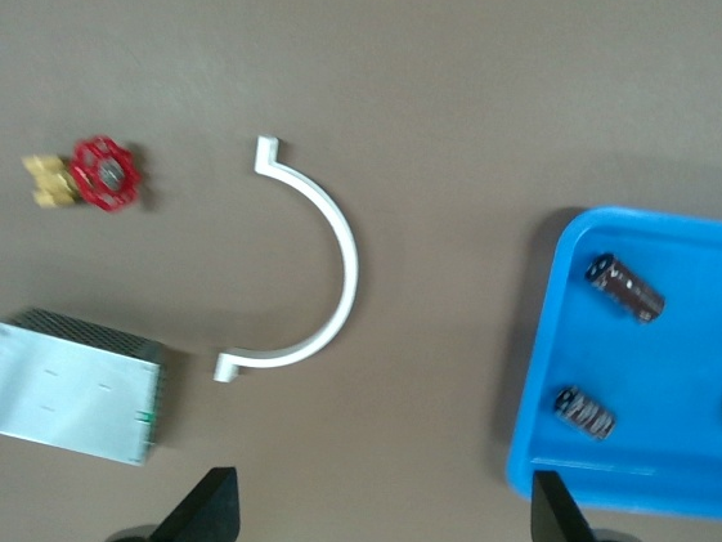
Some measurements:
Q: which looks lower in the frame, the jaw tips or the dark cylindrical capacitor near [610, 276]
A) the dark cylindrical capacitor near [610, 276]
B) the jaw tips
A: B)
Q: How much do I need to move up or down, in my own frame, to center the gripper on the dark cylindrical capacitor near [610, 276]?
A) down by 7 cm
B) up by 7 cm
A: B)
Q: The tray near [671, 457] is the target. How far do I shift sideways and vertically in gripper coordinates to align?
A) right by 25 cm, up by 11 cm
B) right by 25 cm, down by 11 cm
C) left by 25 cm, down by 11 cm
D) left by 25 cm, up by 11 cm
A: B)
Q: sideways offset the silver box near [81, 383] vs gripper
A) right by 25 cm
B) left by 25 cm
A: B)
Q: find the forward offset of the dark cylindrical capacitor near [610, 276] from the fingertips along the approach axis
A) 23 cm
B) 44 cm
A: A)
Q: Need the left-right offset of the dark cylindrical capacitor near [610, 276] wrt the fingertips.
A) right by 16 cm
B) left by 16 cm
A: A)
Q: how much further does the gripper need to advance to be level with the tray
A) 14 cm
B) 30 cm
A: B)
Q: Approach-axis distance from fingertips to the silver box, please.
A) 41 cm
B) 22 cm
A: B)
